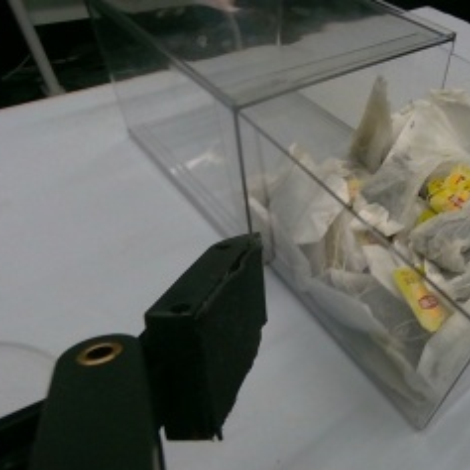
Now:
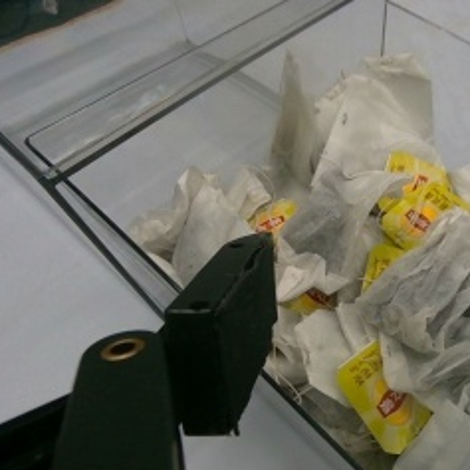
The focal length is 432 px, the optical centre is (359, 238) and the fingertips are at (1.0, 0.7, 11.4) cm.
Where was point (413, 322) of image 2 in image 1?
[451, 247]
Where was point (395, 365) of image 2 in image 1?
[434, 278]
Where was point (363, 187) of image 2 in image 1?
[422, 163]
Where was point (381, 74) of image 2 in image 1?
[440, 102]
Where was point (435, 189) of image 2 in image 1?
out of view
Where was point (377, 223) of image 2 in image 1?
[426, 202]
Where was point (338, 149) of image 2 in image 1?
[405, 143]
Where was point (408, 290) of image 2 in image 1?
[449, 230]
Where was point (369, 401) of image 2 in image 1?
[414, 295]
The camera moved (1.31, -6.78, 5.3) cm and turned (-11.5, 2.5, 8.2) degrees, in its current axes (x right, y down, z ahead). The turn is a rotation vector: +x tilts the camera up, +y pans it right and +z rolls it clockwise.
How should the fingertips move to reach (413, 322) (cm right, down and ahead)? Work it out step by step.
Match in image 1: (451, 247)
Lens distortion: small
Corrected for the turn = (451, 247) rotated by (11.5, -2.5, -8.2) degrees = (427, 148)
Parallax in y = 148 - 322 = -174 px
Pixels from centre = 148 - 238 = -90 px
Depth = (focal length * move down - pixels from centre * move ahead) / parallax = (432 * (-6.78) - (-90) * 5.3) / (-174) = (-2928.96 - (-477)) / (-174) = -2451.96 / (-174) = 14.1 cm
Right of the camera = (x - centre x) * depth / focal length = (413 - 359) * 14.1 / 432 = 1.8 cm
Down from the camera = (y - centre y) * depth / focal length = (322 - 238) * 14.1 / 432 = 2.7 cm
Offset = (right, down, depth) - fingertips = (1.8, 2.7, 14.1) - (1.0, 0.7, 11.4) = (0.8, 2.0, 2.7) cm
Between the fingers? no
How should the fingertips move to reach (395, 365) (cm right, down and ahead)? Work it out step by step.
Match in image 1: (434, 278)
Lens distortion: small
Corrected for the turn = (434, 278) rotated by (11.5, -2.5, -8.2) degrees = (414, 182)
Parallax in y = 182 - 365 = -183 px
Pixels from centre = 182 - 238 = -56 px
Depth = (focal length * move down - pixels from centre * move ahead) / parallax = (432 * (-6.78) - (-56) * 5.3) / (-183) = (-2928.96 - (-296.8)) / (-183) = -2632.16 / (-183) = 14.4 cm
Right of the camera = (x - centre x) * depth / focal length = (395 - 359) * 14.4 / 432 = 1.2 cm
Down from the camera = (y - centre y) * depth / focal length = (365 - 238) * 14.4 / 432 = 4.2 cm
Offset = (right, down, depth) - fingertips = (1.2, 4.2, 14.4) - (1.0, 0.7, 11.4) = (0.2, 3.5, 3.0) cm
Between the fingers? no
